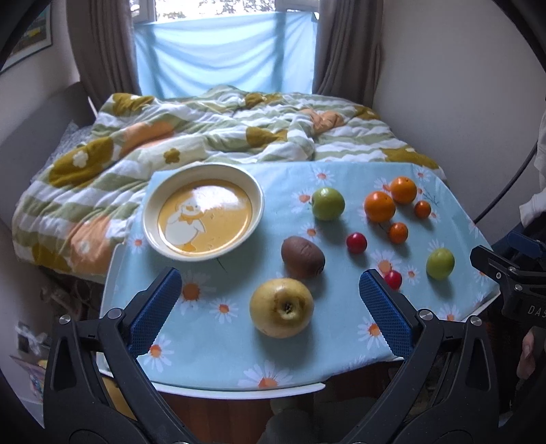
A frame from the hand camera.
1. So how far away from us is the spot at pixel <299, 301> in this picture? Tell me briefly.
That's 19.9 cm.
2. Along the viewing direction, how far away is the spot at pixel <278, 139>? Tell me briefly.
Around 77.5 cm.
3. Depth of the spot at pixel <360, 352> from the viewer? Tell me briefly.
Approximately 20.1 cm.
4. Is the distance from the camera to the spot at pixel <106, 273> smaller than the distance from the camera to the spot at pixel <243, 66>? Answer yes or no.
Yes
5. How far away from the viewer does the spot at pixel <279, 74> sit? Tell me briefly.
Looks like 134.2 cm.
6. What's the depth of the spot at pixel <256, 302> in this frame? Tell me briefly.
The camera is 20.3 cm from the spot at pixel <256, 302>.
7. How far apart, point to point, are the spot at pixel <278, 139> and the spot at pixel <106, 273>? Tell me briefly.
My estimate is 78.1 cm.
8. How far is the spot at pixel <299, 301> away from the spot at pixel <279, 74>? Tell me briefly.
Estimated: 158.3 cm.
